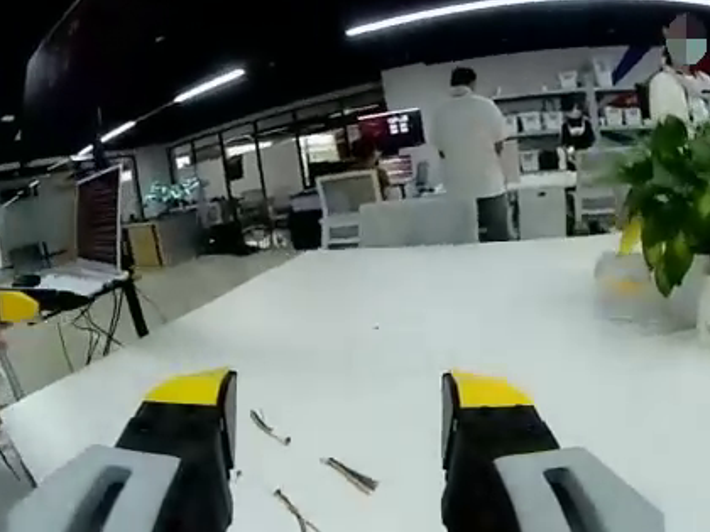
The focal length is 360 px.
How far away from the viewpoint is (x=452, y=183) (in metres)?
2.48

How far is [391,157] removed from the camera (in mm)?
3356

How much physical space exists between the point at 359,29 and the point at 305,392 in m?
4.12

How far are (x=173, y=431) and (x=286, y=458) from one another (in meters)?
0.34

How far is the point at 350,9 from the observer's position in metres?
3.07

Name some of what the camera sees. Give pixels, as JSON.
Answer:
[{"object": "potted plant", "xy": [699, 230]}]

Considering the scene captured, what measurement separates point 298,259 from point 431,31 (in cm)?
433.3

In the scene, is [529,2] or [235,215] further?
[235,215]

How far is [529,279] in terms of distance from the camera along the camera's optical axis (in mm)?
765

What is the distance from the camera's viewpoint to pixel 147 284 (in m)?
3.79

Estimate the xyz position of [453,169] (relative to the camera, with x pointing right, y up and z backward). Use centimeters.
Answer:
(72.3, 68.0, -244.5)

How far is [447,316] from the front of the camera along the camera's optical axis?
0.67 meters

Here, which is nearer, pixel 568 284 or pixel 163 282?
pixel 568 284

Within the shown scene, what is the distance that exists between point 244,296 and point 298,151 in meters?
4.69

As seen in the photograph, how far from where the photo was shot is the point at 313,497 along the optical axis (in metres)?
0.31

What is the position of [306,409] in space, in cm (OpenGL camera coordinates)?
(-6.2, -19.6, -45.4)

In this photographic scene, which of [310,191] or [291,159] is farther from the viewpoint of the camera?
[291,159]

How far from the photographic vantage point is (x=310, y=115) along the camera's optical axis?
5120mm
